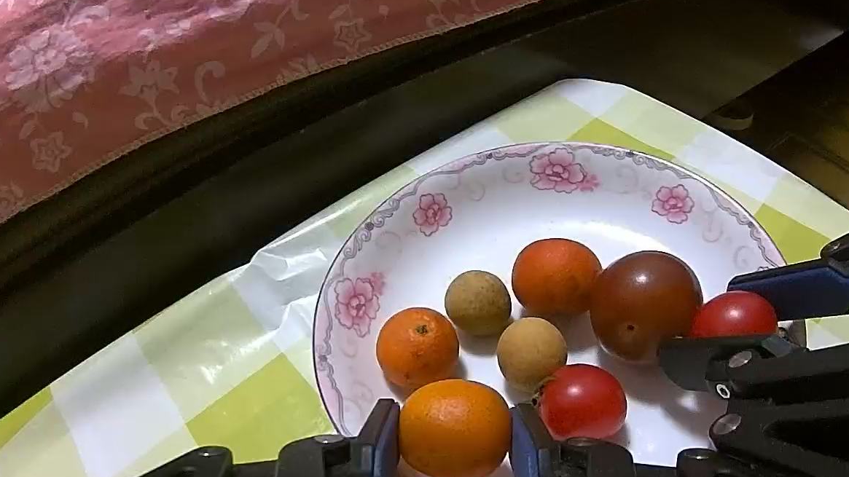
Would you mind estimating how wide the small tan round fruit at x=476, y=296 is (centimetres)? ~2.5 cm
Work out which of the floral white plate and the tomato at x=581, y=398 is closer to the camera. The tomato
Which of the small tan round fruit at x=476, y=296 and the orange at x=456, y=424 is at the greater distance from the camera? The small tan round fruit
